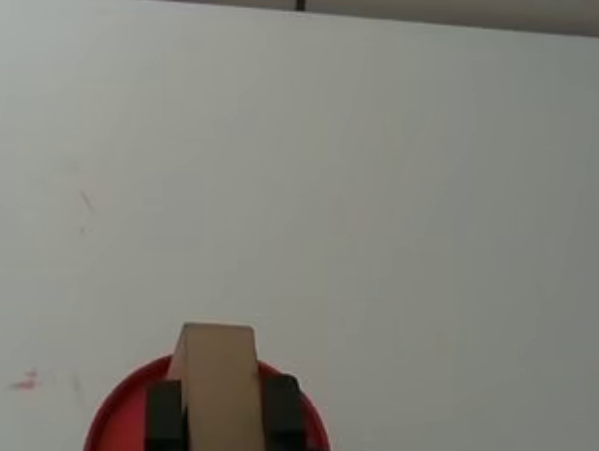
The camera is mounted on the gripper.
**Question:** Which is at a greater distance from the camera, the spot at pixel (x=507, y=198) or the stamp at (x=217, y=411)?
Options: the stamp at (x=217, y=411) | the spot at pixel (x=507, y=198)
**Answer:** the spot at pixel (x=507, y=198)

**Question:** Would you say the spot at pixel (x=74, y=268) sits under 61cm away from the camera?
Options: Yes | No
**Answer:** Yes

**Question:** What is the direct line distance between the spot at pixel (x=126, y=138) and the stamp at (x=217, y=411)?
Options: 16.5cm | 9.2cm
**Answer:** 16.5cm

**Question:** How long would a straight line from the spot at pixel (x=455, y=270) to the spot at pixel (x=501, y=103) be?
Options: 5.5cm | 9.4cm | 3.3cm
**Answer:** 9.4cm

